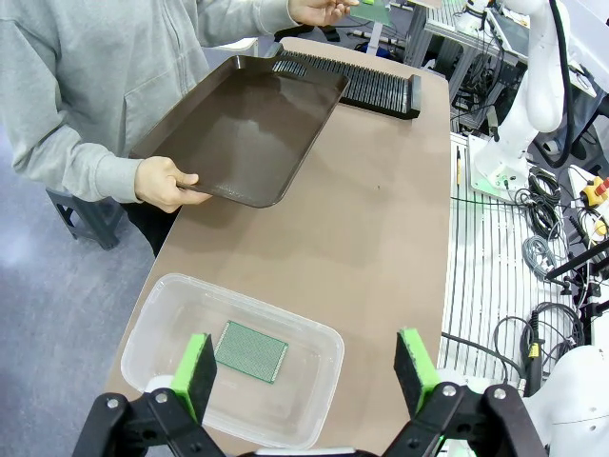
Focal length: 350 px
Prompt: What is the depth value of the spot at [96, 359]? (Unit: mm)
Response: 1303

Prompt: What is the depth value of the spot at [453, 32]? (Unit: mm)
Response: 1556

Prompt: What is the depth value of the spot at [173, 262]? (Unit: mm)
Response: 652

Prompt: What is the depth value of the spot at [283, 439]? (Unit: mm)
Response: 479

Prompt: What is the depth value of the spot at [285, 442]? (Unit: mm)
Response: 454

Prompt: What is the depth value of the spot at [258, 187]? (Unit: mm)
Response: 526

